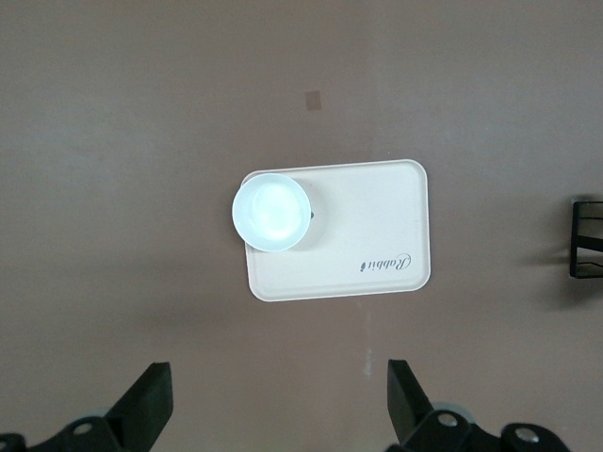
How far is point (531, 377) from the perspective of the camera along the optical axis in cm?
63.7

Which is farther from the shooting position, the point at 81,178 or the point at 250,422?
the point at 250,422

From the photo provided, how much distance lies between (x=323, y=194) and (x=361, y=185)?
0.063 meters

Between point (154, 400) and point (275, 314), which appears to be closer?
point (154, 400)

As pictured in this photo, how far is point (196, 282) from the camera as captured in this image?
2.027 feet

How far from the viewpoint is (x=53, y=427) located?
642 mm

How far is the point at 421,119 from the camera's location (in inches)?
23.15

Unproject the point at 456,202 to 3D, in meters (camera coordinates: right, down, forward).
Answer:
(0.252, -0.045, 0.604)

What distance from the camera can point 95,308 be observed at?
622 millimetres

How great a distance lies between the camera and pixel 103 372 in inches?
24.95

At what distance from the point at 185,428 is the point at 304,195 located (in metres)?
0.469

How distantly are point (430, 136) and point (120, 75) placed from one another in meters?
0.508

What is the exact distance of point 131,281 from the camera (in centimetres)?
61.7

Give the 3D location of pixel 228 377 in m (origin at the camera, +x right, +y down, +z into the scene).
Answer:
(-0.133, 0.257, 0.636)

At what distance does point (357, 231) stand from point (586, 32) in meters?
0.475

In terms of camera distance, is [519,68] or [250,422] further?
[250,422]

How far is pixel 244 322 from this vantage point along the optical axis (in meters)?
0.626
